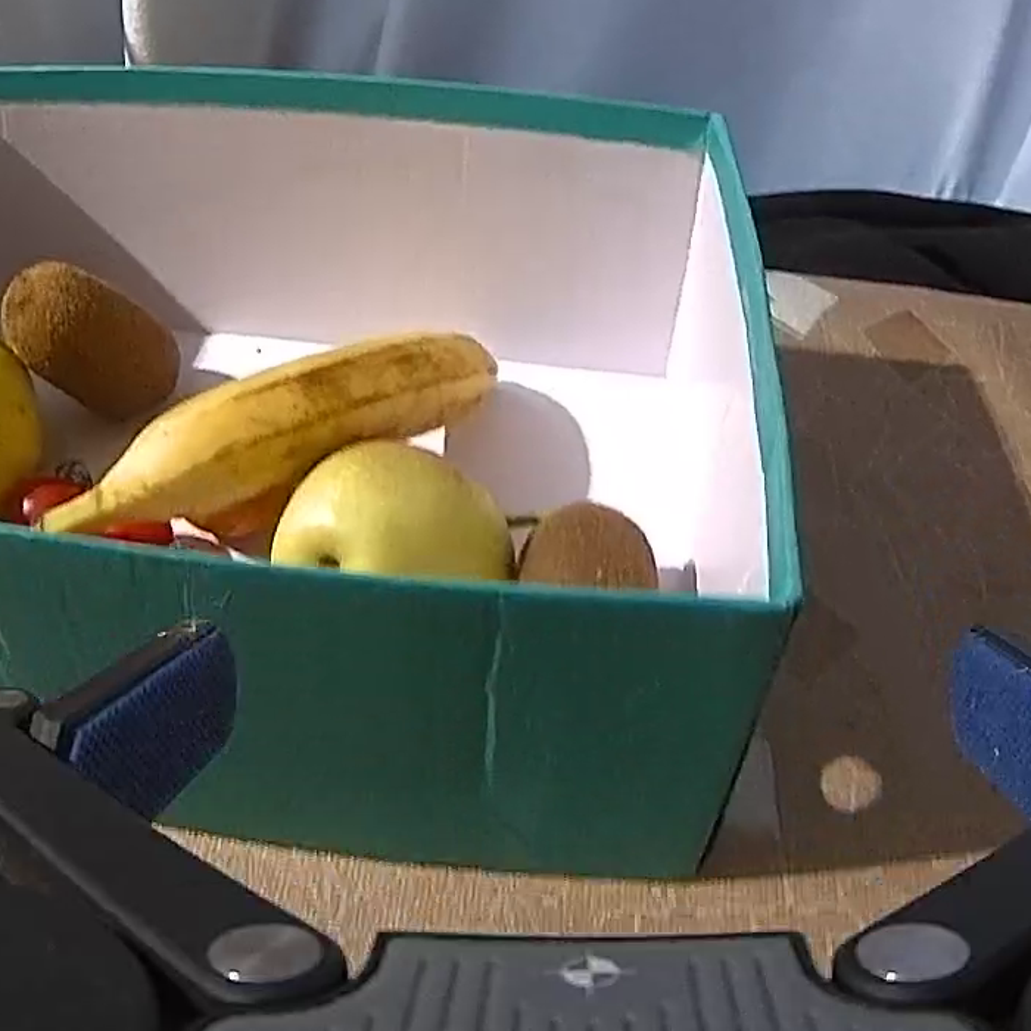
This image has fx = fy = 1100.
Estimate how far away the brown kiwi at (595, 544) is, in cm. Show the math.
Physical size ~ 3.4 cm
Endpoints: (527, 540), (652, 548)
Size in pixels = sqrt((652 - 527)**2 + (548 - 540)**2) = 125 px
Distance = focal length * physical size / size in pixels = 1100 * 3.4 / 125 = 29.9 cm
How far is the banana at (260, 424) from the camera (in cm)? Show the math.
Physical size ~ 3.1 cm
Endpoints: (241, 379), (287, 487)
Size in pixels = sqrt((287 - 241)**2 + (487 - 379)**2) = 117 px
Distance = focal length * physical size / size in pixels = 1100 * 3.1 / 117 = 29.1 cm
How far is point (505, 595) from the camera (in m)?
0.186
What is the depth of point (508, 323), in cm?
40.2
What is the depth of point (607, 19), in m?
0.532
